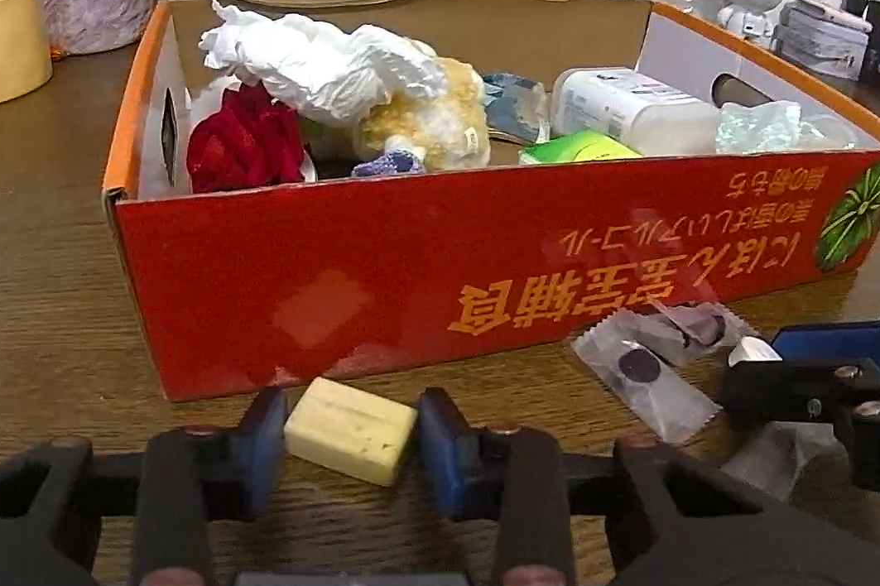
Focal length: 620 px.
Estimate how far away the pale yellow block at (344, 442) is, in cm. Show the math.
Physical span: about 2.4 cm
Opposite edges: (335, 472), (362, 389)
Span in the image = sqrt((362 - 335)^2 + (472 - 389)^2) = 87 px
Distance from the camera = focal length * physical span / span in the image = 620 * 2.4 / 87 = 17.1 cm
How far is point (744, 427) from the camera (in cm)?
16.8
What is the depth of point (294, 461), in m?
0.163
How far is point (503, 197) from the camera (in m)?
0.158
